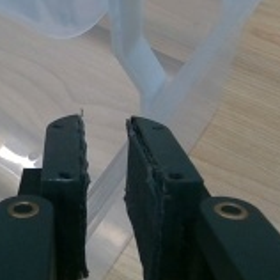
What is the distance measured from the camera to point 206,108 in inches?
9.15

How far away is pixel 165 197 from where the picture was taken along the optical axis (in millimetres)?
77

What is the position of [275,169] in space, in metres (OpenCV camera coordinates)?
(0.071, 0.015, 0.223)

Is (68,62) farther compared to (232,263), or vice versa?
(68,62)

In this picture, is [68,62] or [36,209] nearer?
[36,209]

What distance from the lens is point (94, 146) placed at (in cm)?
23.1

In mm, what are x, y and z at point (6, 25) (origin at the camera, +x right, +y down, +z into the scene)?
(-103, -89, 283)

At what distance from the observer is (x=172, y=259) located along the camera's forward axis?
0.270ft

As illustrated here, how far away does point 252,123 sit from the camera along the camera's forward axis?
23.7cm

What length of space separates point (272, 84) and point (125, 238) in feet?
0.430

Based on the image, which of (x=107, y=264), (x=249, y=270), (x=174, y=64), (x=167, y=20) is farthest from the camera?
(x=167, y=20)

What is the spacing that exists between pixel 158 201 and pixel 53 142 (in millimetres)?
29

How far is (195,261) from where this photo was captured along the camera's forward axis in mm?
78

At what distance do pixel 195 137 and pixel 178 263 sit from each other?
6.01 inches

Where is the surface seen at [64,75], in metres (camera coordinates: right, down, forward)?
(-0.052, -0.044, 0.258)

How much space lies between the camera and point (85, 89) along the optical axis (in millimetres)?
252

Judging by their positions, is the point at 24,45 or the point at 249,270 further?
the point at 24,45

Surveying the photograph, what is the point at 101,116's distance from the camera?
24.1 centimetres

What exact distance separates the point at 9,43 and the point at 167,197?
0.237 metres

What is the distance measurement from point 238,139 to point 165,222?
16.2cm

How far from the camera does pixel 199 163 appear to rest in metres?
0.225

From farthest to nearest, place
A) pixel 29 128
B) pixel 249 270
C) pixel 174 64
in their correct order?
pixel 174 64, pixel 29 128, pixel 249 270

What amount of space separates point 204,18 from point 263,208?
14.0 centimetres
